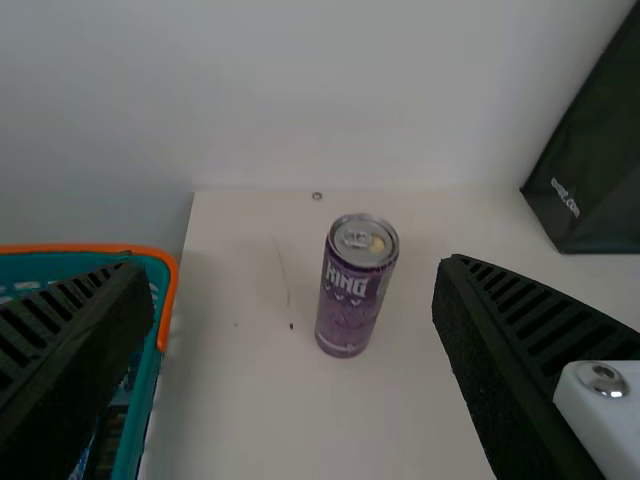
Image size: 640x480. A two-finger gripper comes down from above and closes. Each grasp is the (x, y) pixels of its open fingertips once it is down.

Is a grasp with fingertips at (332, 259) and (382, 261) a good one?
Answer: No

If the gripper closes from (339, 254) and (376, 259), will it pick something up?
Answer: No

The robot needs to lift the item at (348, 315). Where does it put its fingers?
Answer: [[312, 253], [405, 275]]

